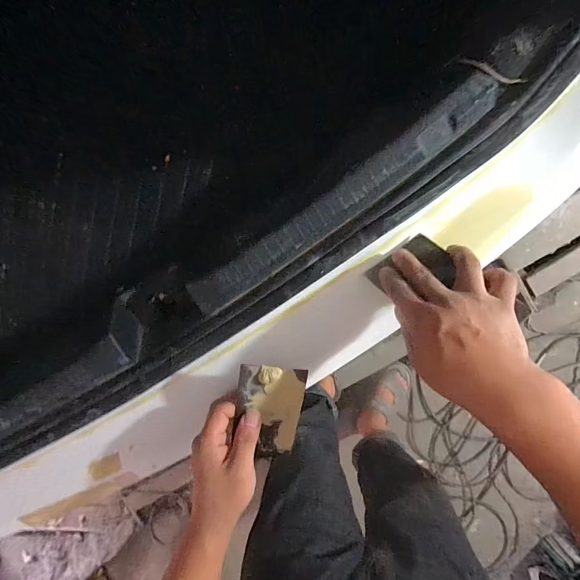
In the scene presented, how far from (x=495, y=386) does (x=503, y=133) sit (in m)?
0.239

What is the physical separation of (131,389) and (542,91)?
50.5cm

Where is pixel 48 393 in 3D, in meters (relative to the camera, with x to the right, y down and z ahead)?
(-0.290, 0.124, 0.397)

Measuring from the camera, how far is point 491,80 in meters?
0.299

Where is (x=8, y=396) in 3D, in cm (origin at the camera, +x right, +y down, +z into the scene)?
(-33.2, 12.6, 39.0)

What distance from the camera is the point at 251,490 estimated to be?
33.1 cm

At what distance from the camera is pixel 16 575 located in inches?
46.29

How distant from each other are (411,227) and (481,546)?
1396 mm

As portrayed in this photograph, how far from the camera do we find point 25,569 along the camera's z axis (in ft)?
3.861

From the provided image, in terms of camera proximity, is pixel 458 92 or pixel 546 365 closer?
pixel 458 92

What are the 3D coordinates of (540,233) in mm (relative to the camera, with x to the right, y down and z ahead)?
(715, -161, 943)

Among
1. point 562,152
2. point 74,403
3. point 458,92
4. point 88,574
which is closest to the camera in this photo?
point 458,92

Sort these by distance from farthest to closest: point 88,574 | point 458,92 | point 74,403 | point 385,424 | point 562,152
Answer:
point 88,574, point 385,424, point 74,403, point 562,152, point 458,92

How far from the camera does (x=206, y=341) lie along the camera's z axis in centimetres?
35.9

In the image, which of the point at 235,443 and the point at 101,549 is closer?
the point at 235,443

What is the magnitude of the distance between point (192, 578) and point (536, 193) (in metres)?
0.506

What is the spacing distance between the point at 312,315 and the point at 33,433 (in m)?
0.360

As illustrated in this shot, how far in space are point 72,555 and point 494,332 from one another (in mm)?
1586

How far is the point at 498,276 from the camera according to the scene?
280 mm

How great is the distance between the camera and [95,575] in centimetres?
112.2

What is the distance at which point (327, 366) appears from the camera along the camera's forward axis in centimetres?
40.3

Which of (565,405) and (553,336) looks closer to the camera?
(565,405)

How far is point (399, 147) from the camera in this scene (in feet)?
1.013
